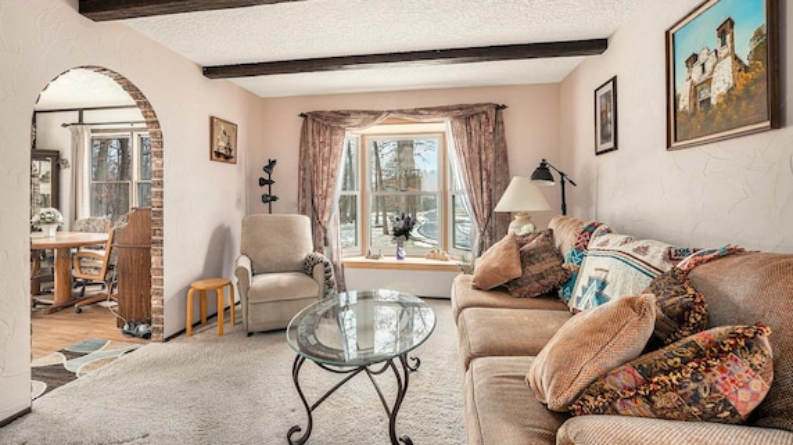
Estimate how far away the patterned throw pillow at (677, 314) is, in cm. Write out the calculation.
Edge pixels: (675, 267), (675, 342)
True span ≈ 23.0 cm
Span in the image = 342 − 267 = 75 px
Focal length ≈ 390 px
Depth = focal length × true span ÷ span in the image = 390 × 23.0 ÷ 75 = 119.6 cm
